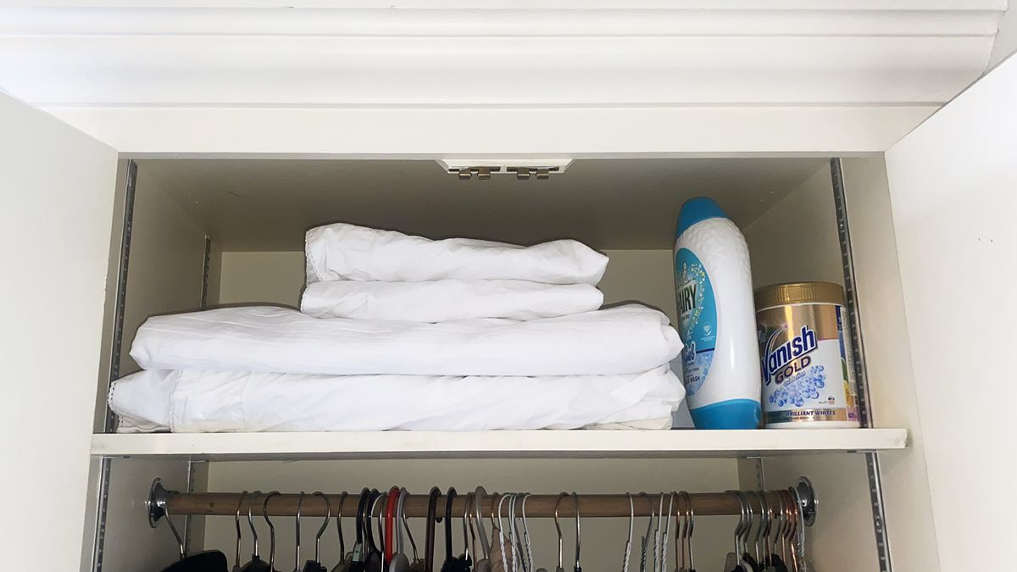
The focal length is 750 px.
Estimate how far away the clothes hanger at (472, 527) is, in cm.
80.8
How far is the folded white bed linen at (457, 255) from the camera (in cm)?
78.3
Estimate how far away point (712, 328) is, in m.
0.785
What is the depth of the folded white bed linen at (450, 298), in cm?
75.4
